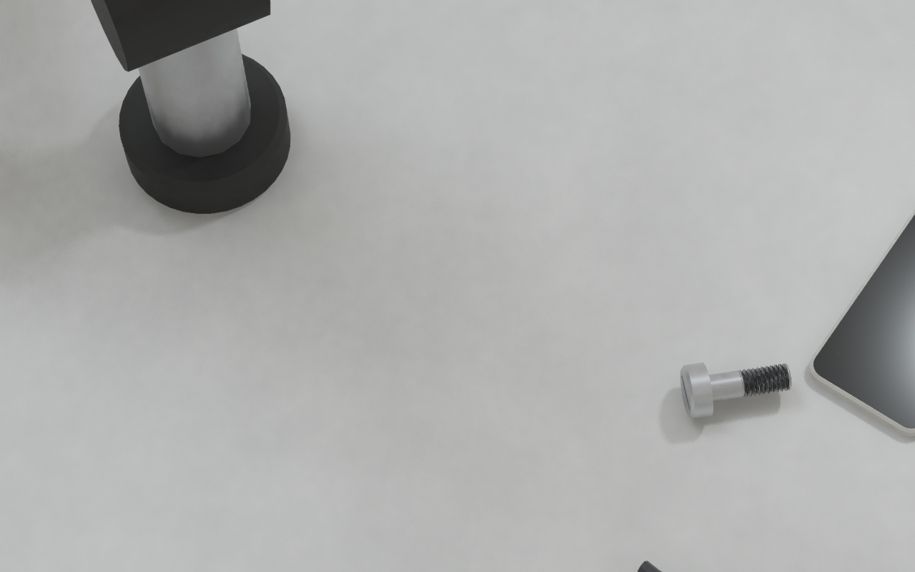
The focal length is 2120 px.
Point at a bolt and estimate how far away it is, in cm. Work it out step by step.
Position in the image: (728, 385)
Edges: (682, 393), (789, 376)
Size in pixels = sqrt((789 - 682)^2 + (393 - 376)^2) = 108 px
Real size: about 6.1 cm
Depth = focal length * real size / size in pixels = 2120 * 6.1 / 108 = 119.7 cm
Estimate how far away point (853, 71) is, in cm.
129.8
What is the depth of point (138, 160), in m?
1.24
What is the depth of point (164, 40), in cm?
110.3
